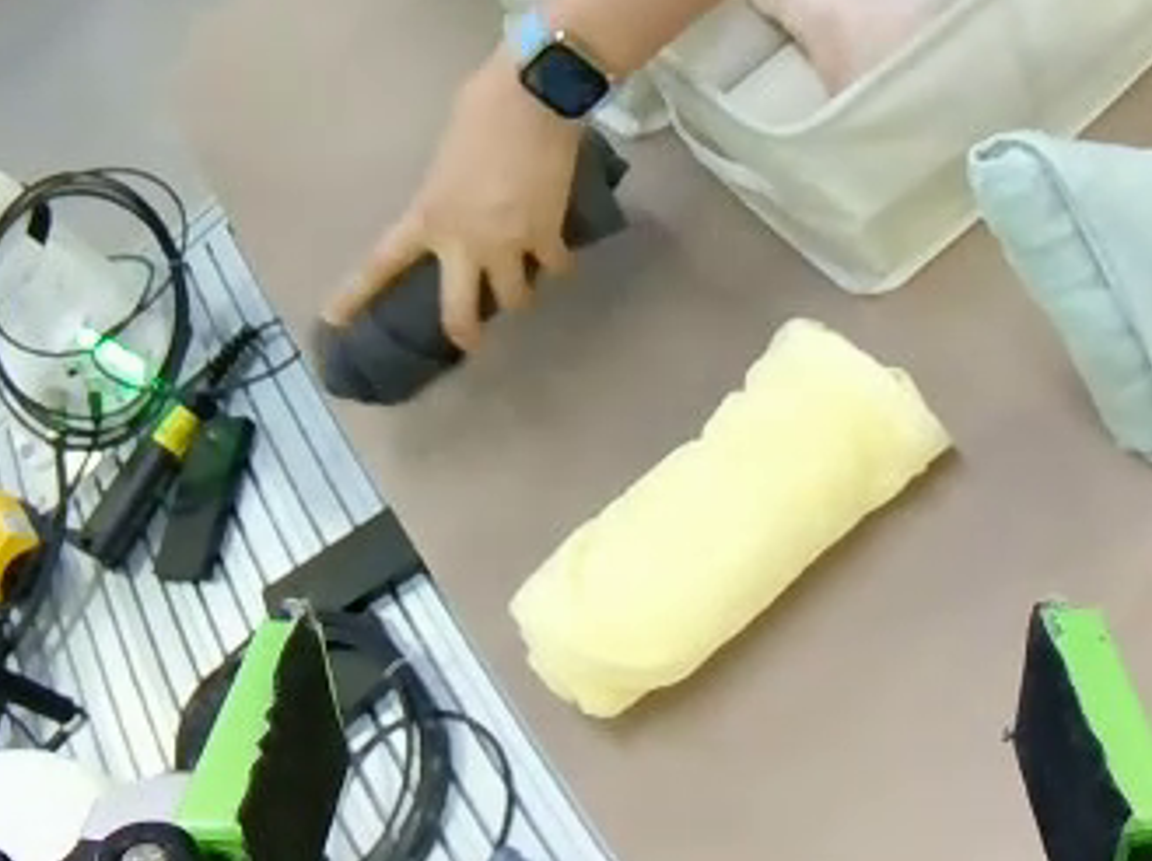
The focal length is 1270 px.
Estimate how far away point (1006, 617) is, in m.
0.57
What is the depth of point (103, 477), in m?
1.08
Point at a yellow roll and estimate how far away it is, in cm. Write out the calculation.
Position in the image: (824, 432)
Edge pixels: (553, 690), (885, 368)
Size in the image = √((885 − 553)² + (690 − 368)²) = 463 px
Actual size ≈ 21.9 cm
Depth = focal length × actual size / size in the image = 1270 × 21.9 / 463 = 60.1 cm
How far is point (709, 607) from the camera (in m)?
0.57
